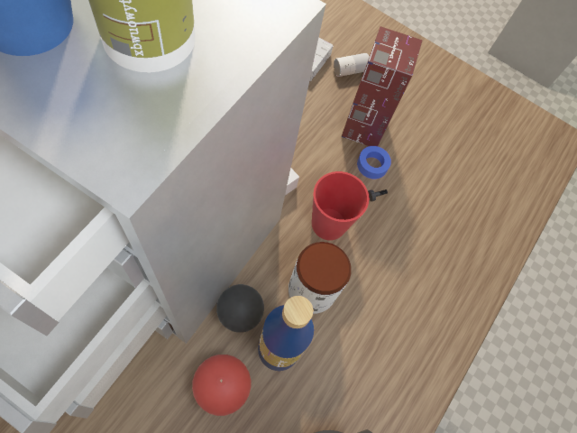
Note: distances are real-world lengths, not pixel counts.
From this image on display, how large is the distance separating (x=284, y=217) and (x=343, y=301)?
16.3 centimetres

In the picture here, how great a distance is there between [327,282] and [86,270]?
13.94 inches

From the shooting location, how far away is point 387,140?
883 mm

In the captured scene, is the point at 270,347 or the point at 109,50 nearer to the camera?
the point at 109,50

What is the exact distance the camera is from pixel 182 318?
1.952 ft

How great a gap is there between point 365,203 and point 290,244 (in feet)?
0.46

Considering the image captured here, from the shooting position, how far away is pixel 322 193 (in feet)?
2.49

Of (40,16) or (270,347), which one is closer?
(40,16)

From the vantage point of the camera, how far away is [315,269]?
652 millimetres

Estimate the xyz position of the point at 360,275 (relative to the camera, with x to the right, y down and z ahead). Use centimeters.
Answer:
(11.2, 9.2, 77.2)

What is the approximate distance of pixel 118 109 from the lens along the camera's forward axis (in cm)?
34.4

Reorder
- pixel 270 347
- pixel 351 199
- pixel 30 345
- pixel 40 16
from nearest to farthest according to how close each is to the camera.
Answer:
pixel 40 16 < pixel 30 345 < pixel 270 347 < pixel 351 199

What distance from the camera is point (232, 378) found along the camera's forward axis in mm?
624

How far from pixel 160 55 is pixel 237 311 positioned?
0.40 m

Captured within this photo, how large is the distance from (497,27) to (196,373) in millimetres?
2136

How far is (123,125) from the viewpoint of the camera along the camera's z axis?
1.113 ft

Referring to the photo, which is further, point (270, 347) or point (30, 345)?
point (270, 347)

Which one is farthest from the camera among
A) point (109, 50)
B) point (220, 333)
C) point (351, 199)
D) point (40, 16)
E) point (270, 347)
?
point (351, 199)

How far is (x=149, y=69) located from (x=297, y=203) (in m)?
0.48

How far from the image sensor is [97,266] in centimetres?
36.8

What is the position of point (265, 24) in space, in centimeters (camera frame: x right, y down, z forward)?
(-1.8, -15.1, 39.1)

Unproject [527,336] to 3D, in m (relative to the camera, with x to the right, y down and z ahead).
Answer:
(0.779, 0.389, 1.614)

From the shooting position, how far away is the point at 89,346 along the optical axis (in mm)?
463
